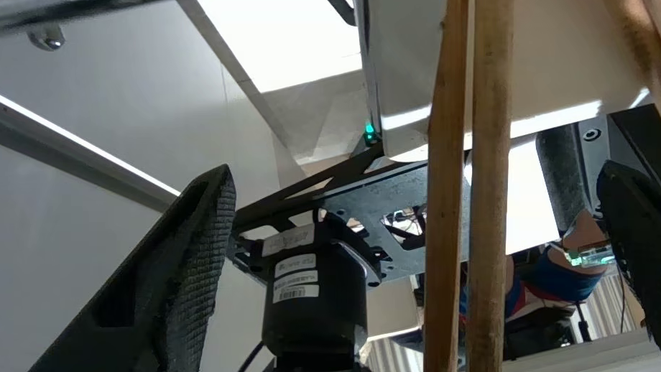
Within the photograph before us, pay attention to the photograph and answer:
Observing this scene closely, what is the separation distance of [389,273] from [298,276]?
9.2 centimetres

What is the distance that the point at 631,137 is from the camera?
258 mm

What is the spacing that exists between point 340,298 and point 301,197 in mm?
82

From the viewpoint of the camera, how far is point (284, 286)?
0.36 meters

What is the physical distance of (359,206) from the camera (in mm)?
353

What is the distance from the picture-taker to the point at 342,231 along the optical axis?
0.37 meters

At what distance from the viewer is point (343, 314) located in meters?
0.34

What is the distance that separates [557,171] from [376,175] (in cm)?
12.6

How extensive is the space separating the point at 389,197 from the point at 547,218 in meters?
0.13

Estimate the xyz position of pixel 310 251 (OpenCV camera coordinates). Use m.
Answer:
(-0.015, 0.052, 0.366)

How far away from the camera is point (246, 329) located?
63.5 cm

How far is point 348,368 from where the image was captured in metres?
0.33

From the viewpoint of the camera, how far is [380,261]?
397 mm

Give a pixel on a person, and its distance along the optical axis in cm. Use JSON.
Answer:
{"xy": [554, 287], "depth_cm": 111.9}

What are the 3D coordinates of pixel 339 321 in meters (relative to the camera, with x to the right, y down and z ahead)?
(0.007, 0.099, 0.338)
